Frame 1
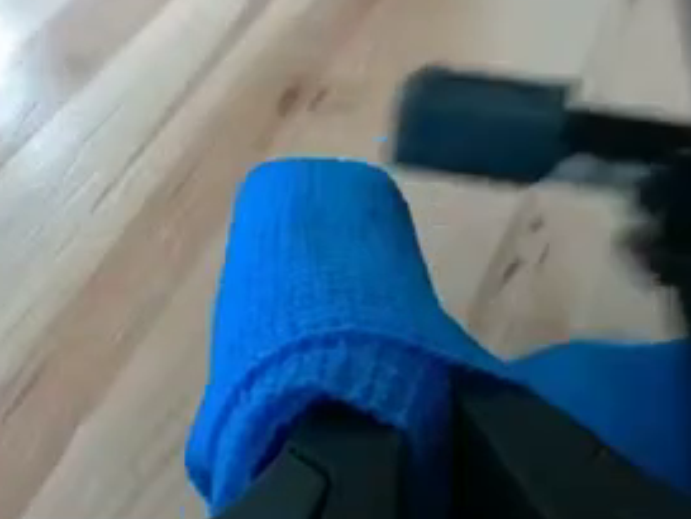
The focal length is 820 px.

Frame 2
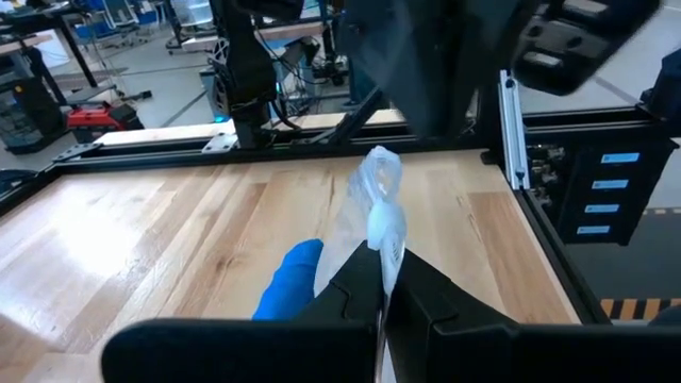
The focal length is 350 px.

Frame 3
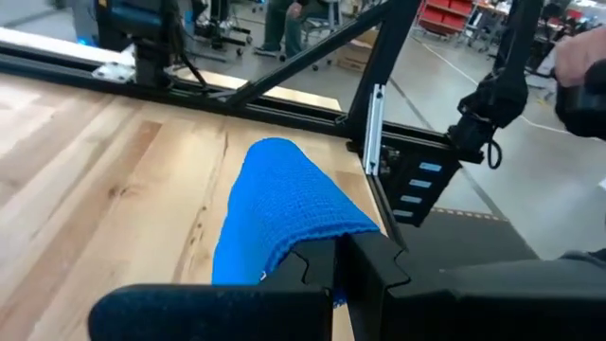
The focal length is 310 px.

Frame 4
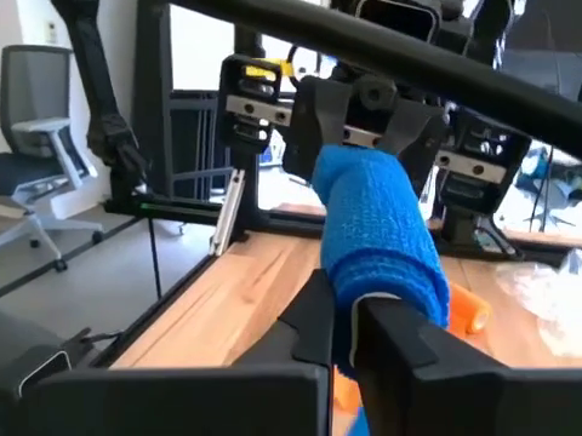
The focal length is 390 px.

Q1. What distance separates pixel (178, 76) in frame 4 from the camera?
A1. 256.2 cm

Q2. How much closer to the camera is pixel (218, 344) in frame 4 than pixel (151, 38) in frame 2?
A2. 454.6 cm

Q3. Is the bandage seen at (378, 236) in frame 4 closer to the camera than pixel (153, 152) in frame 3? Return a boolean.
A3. true

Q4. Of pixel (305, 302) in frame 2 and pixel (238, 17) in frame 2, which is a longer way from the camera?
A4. pixel (238, 17) in frame 2

